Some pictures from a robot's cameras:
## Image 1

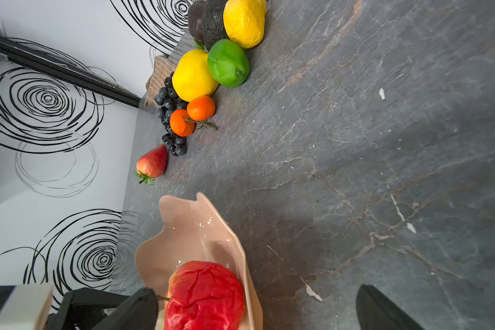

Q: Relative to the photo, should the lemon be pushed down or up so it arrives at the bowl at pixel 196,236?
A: down
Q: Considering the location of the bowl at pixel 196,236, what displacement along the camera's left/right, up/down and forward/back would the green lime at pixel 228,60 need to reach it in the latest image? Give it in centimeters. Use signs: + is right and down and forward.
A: (-4.0, +20.3, +0.5)
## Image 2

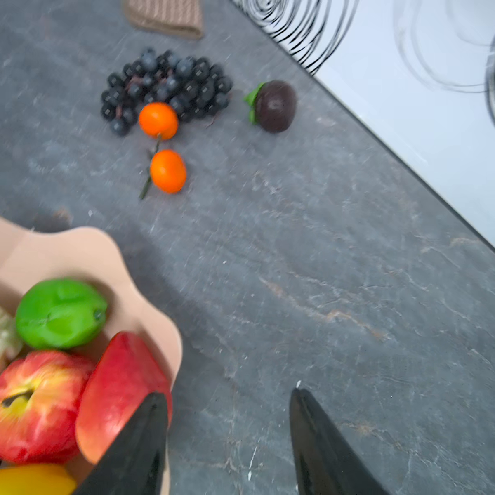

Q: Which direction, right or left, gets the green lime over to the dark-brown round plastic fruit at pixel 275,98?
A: right
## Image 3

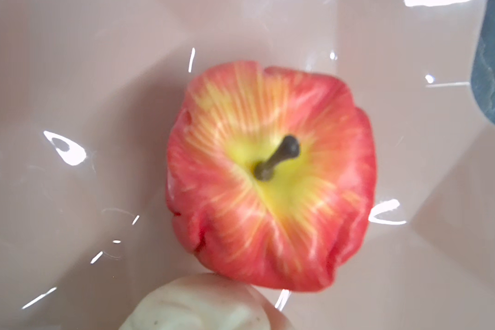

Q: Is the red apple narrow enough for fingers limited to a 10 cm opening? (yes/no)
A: Yes.
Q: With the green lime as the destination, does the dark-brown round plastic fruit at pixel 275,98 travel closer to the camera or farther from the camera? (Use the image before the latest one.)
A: closer
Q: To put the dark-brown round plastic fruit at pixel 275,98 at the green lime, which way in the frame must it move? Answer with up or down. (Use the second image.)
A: down
